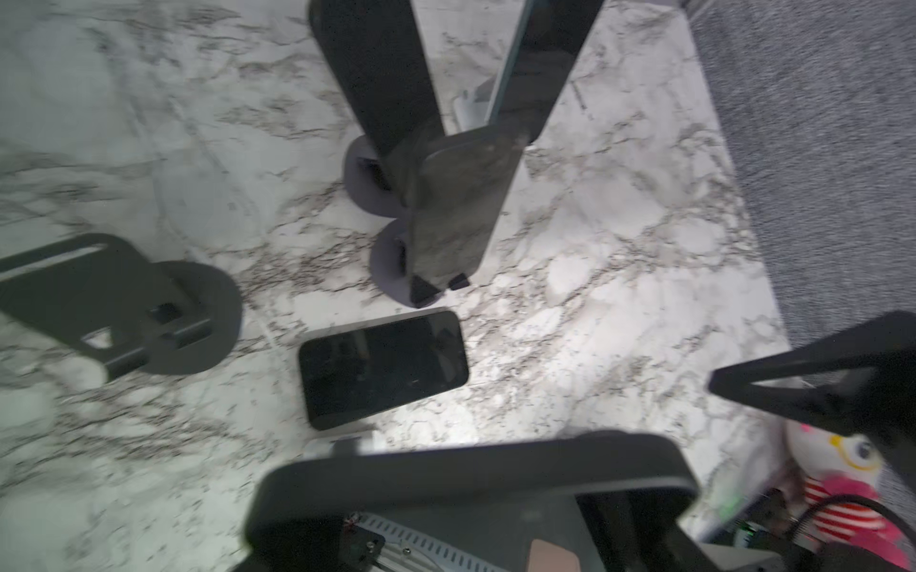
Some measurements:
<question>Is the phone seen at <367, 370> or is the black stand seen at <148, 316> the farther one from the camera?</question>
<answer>The phone.</answer>
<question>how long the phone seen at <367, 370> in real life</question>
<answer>It's about 5.7 inches long.</answer>
